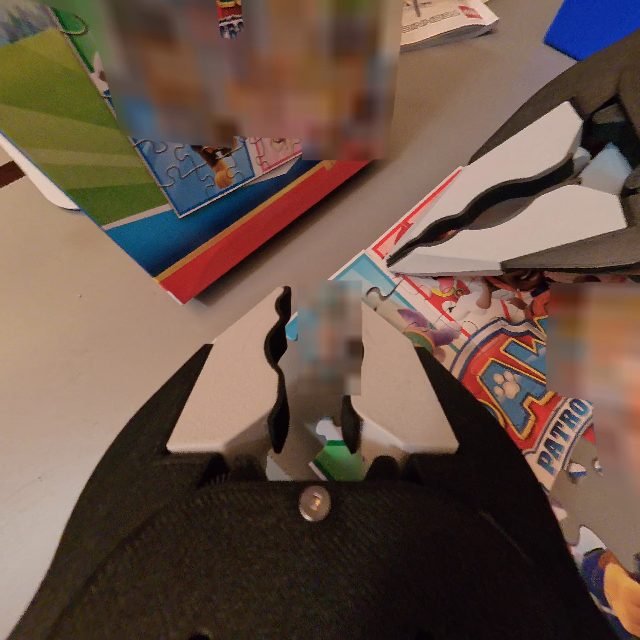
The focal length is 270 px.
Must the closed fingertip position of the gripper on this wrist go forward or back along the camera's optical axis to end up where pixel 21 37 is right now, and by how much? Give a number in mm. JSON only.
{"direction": "back", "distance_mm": 76}

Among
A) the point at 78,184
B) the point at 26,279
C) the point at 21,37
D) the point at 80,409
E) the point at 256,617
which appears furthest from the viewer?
the point at 26,279

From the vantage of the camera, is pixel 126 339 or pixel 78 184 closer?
pixel 78 184

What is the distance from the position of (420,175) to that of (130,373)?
243 mm

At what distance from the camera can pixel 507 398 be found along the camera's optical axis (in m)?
0.155

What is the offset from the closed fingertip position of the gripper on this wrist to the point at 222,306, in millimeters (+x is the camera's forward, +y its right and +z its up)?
(17, -61, -6)

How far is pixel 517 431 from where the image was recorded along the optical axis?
149 mm

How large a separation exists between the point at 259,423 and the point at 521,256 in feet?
0.425

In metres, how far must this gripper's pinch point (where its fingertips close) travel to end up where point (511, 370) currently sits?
0.123

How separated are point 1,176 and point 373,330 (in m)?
0.299

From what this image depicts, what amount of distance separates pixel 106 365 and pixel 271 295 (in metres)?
0.111

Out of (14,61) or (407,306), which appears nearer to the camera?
(14,61)

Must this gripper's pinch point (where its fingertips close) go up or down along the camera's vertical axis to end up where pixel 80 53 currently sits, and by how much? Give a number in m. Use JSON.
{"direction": "up", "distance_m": 0.069}

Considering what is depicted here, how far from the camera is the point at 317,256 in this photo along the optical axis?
0.184 m

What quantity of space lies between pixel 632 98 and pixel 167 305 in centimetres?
23.5

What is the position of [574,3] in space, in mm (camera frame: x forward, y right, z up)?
(240, 227, 282)

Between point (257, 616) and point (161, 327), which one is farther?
point (161, 327)

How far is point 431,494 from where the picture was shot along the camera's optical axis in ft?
0.169

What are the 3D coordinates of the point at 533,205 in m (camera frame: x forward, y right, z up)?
(0.118, 0.094, 0.051)

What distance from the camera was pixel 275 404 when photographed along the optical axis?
0.073m

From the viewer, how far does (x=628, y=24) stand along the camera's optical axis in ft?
0.742

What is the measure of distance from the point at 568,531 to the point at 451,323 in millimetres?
117

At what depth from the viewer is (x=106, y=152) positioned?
0.327 ft

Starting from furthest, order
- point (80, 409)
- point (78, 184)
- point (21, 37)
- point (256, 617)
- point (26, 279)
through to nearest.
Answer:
point (26, 279) > point (80, 409) > point (78, 184) > point (21, 37) > point (256, 617)

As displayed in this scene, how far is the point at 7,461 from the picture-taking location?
138 mm

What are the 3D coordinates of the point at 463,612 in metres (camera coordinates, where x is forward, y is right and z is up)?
(0.039, 0.021, -0.042)

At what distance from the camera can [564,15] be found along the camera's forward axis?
0.248 metres
